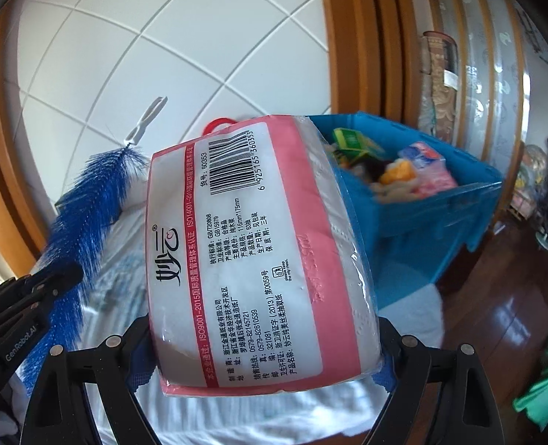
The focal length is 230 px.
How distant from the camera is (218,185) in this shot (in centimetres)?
9.2

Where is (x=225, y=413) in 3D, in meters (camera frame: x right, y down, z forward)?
(-0.071, 0.296, 0.253)

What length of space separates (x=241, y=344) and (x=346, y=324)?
3.7 centimetres

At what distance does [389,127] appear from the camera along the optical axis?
1.814 ft

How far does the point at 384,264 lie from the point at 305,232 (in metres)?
0.23

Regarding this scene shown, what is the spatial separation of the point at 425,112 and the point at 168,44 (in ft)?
3.79

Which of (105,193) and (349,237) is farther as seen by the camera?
(105,193)

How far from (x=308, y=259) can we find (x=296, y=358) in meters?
0.04

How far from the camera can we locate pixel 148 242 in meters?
0.09

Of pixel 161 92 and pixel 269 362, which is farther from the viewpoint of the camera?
pixel 161 92

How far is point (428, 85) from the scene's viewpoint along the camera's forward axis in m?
0.79

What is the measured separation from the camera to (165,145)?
0.75 metres

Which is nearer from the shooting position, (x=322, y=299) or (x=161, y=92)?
(x=322, y=299)

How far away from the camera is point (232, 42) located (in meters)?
0.62

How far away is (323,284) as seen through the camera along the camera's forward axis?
7.4 centimetres

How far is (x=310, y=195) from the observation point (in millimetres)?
85

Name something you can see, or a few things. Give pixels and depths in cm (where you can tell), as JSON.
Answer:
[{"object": "brush", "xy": [82, 208], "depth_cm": 11.8}, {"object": "blue bin", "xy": [432, 219], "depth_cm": 23.4}, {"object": "wooden floor", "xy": [487, 311]}]

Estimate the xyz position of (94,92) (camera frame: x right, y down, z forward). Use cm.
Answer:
(-64.8, -49.0, 53.4)
